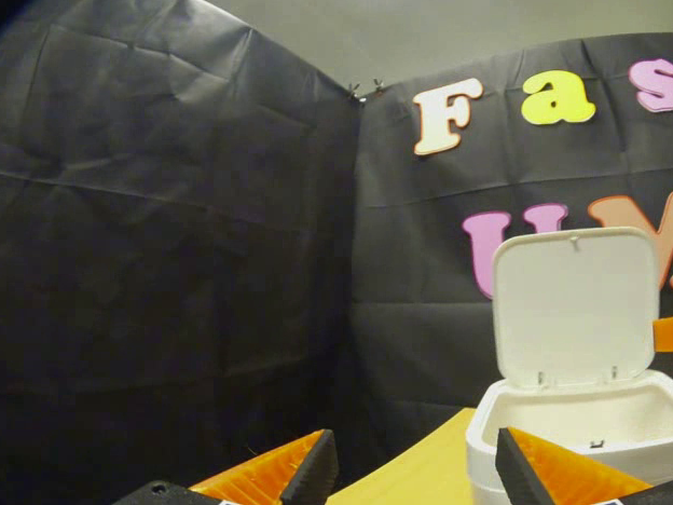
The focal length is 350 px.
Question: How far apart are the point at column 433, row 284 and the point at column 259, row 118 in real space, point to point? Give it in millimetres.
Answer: 724

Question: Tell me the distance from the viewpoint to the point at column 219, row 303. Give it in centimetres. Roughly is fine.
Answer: 68

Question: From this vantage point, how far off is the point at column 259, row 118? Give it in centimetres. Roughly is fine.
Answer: 79

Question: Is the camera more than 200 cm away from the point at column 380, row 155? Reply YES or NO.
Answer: NO

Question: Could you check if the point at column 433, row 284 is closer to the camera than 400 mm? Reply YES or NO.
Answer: NO

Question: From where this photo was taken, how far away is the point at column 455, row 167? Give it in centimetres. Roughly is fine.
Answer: 98

